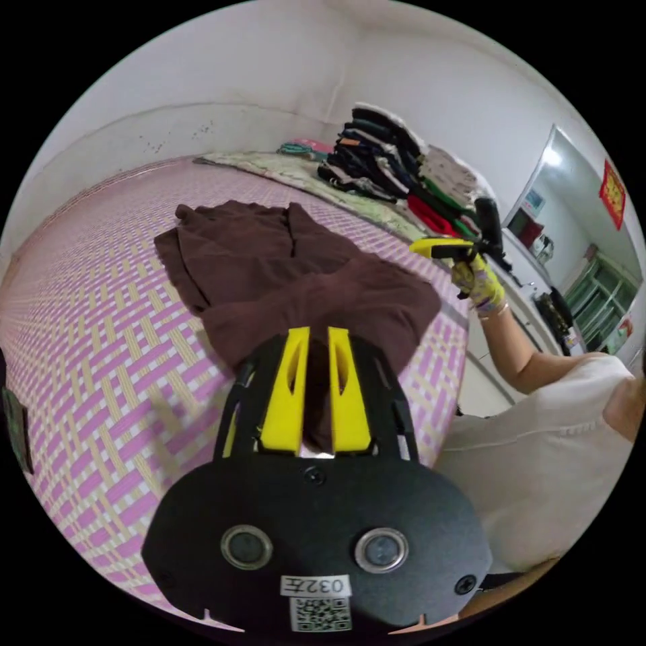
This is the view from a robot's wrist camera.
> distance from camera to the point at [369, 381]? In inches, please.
Maybe 3 inches.
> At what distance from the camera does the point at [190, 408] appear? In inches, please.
I'd say 6 inches.
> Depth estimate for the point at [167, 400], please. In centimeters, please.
Close to 15 centimeters.
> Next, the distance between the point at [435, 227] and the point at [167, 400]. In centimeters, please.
My estimate is 87 centimeters.
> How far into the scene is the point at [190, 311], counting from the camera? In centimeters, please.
The camera is 22 centimeters from the point at [190, 311].
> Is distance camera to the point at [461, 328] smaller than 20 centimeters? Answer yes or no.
no
